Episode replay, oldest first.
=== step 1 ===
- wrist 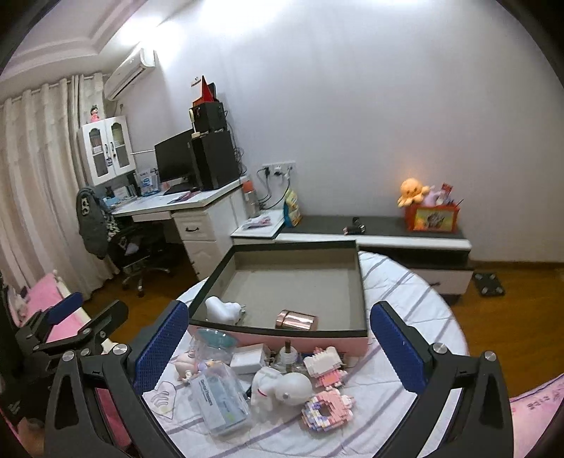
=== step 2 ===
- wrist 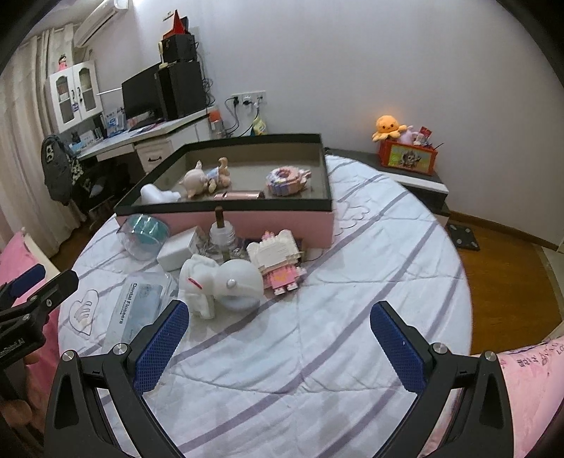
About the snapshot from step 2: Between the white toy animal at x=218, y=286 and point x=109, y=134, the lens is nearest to the white toy animal at x=218, y=286.
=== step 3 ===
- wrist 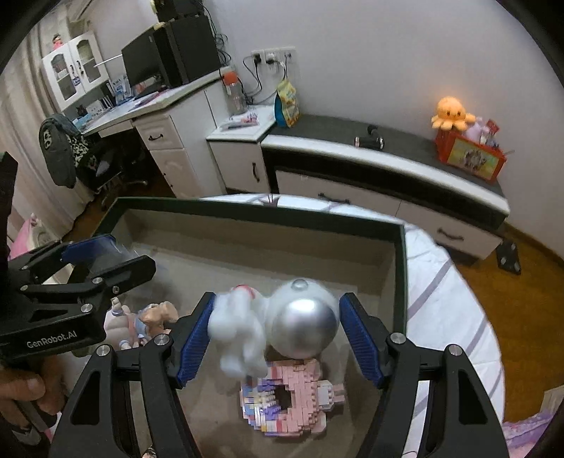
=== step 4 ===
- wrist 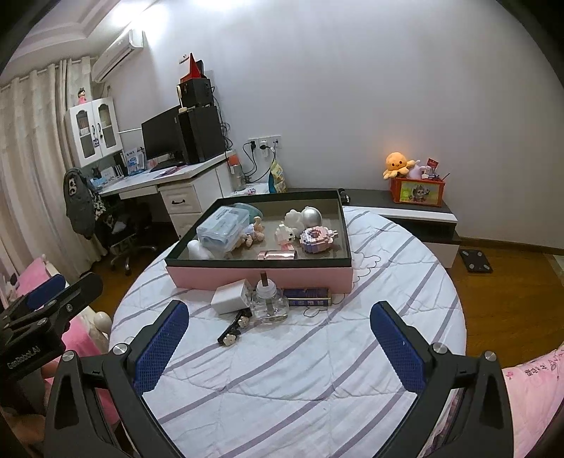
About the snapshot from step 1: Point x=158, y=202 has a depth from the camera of 56.6 inches.
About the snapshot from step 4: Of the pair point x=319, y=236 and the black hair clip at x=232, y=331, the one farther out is point x=319, y=236.
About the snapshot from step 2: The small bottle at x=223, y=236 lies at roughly 7.2 inches from the camera.
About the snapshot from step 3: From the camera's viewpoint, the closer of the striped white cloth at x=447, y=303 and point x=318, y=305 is point x=318, y=305.
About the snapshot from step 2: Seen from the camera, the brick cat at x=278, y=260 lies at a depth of 7.2 inches.
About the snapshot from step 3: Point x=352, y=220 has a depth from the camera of 5.4 inches.
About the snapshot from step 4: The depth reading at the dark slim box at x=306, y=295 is 10.8 inches.
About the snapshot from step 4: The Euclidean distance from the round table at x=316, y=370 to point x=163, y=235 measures 89.4 inches.
